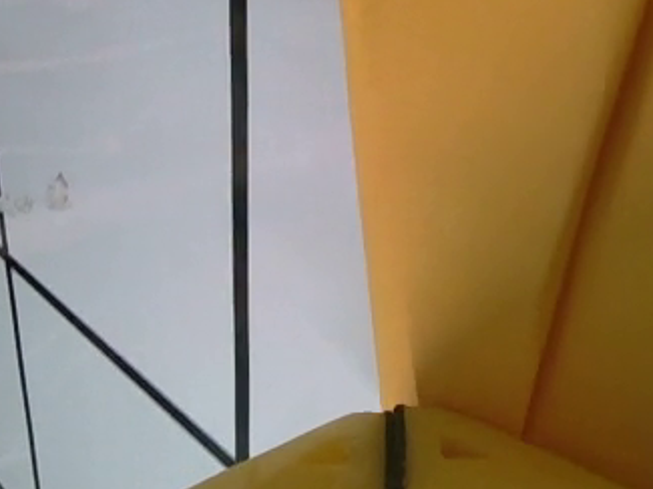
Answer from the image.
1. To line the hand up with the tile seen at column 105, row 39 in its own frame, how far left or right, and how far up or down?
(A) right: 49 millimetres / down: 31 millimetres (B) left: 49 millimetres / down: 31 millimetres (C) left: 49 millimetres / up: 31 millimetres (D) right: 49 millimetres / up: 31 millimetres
C
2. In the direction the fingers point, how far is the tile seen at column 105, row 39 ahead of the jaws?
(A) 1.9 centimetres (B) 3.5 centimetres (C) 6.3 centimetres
C
